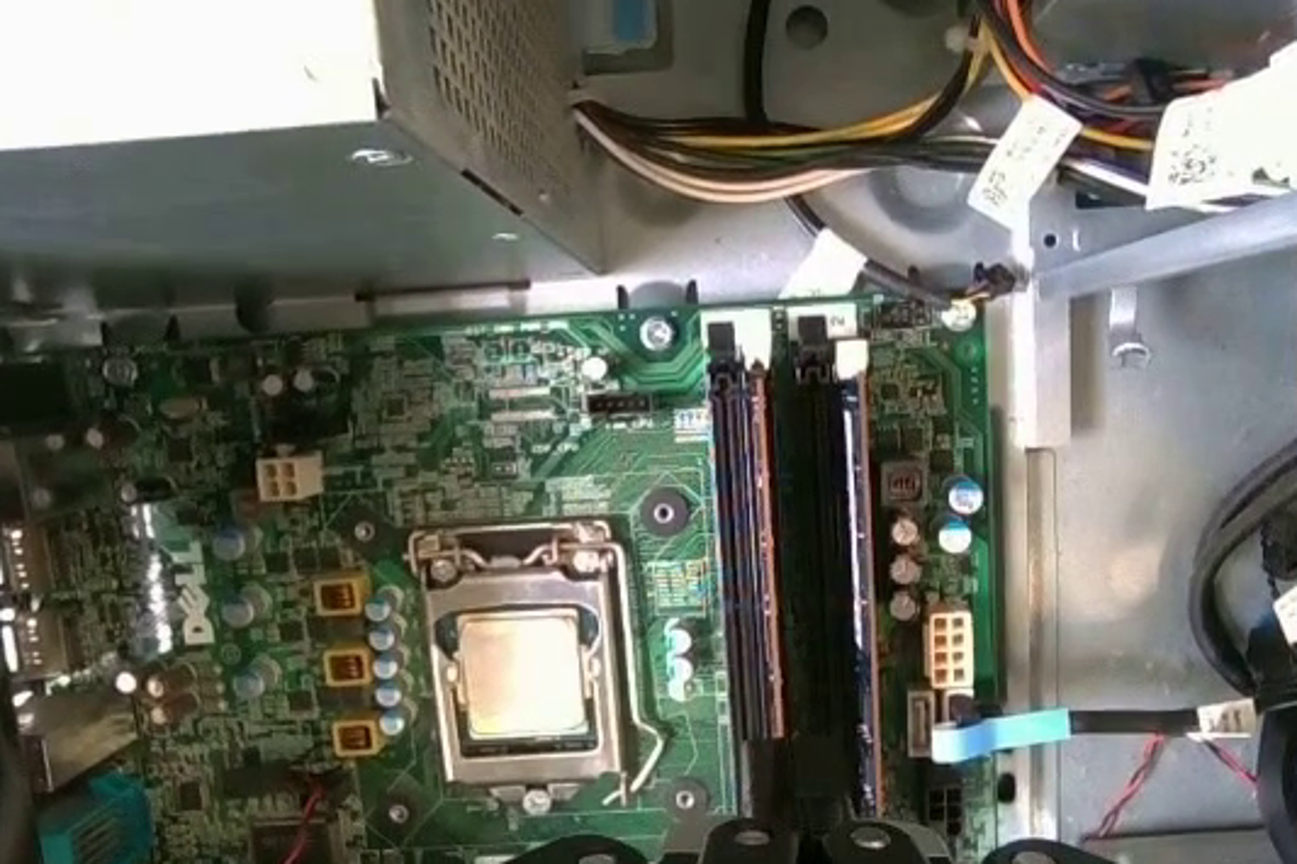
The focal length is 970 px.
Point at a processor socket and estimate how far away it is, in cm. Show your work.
Pixel: (524, 602)
Edge pixels: (515, 526), (557, 788)
Apparent size = sqrt((557 - 515)**2 + (788 - 526)**2) = 265 px
True size ~ 6.8 cm
Distance from the camera = focal length * true size / apparent size = 970 * 6.8 / 265 = 24.9 cm
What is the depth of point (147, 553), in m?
0.242
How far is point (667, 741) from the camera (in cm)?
24.7
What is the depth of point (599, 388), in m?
0.234
